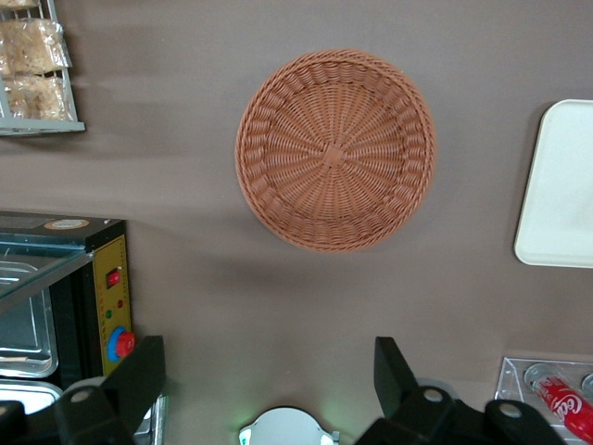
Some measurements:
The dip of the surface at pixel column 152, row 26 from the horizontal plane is 0°.
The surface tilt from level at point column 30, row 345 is 3°.
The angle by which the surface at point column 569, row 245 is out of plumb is 90°.
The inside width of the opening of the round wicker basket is 273 mm.
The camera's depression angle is 76°.
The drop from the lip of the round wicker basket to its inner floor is 49 mm.
